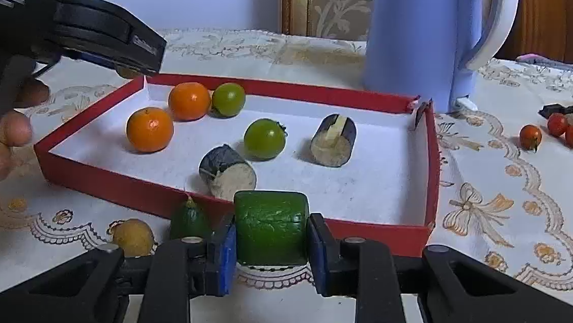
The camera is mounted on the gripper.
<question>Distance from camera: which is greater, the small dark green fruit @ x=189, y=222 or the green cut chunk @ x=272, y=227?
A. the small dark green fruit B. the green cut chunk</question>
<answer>A</answer>
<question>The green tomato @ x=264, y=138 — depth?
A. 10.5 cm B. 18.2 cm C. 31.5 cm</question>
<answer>C</answer>
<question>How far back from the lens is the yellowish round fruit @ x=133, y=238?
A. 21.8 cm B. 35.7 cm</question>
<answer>A</answer>
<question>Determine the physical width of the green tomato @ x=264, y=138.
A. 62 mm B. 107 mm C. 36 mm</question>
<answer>C</answer>
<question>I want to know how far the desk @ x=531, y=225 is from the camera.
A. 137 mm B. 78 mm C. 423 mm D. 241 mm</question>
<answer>D</answer>
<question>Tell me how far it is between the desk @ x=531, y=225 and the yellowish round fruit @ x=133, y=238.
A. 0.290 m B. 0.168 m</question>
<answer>A</answer>
